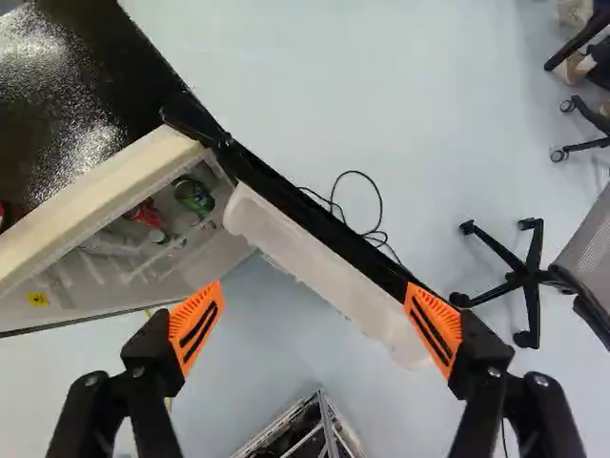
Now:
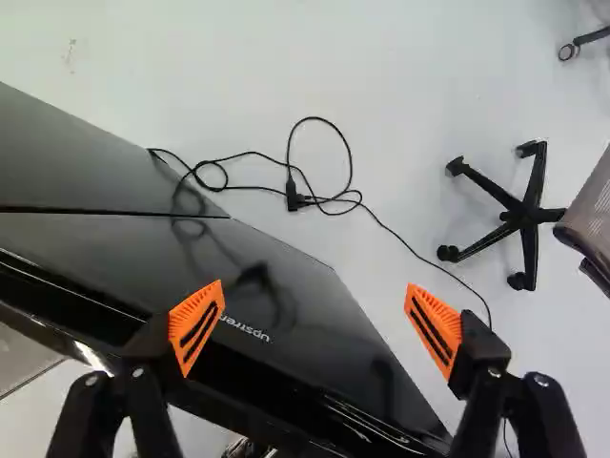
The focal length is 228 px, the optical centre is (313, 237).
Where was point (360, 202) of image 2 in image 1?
[385, 242]
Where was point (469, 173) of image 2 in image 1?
[479, 233]
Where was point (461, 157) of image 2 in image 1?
[472, 220]
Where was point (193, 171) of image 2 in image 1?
hidden
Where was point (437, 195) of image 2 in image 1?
[451, 248]
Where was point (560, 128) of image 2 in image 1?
[554, 212]
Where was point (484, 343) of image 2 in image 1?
on the gripper
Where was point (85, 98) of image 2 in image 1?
hidden
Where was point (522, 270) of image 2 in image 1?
[527, 328]
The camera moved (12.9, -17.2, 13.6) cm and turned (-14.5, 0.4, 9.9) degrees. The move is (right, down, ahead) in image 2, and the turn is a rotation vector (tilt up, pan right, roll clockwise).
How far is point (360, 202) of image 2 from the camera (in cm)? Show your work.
Same point in image 1: (385, 242)
Lens distortion: small
With the camera's turn undone = (385, 242) rotated by (14.5, -0.4, -9.9) degrees = (380, 171)
Parallax in y = 171 - 202 = -31 px
Pixels from centre = 171 - 237 = -66 px
Depth = (focal length * move down - pixels from centre * move ahead) / parallax = (228 * (-17.2) - (-66) * 13.6) / (-31) = (-3921.6 - (-897.6)) / (-31) = -3024 / (-31) = 97.5 cm
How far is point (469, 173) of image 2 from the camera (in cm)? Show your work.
Same point in image 1: (479, 233)
Lens distortion: small
With the camera's turn undone = (479, 233) rotated by (14.5, -0.4, -9.9) degrees = (477, 144)
Parallax in y = 144 - 173 = -29 px
Pixels from centre = 144 - 237 = -93 px
Depth = (focal length * move down - pixels from centre * move ahead) / parallax = (228 * (-17.2) - (-93) * 13.6) / (-29) = (-3921.6 - (-1264.8)) / (-29) = -2656.8 / (-29) = 91.6 cm
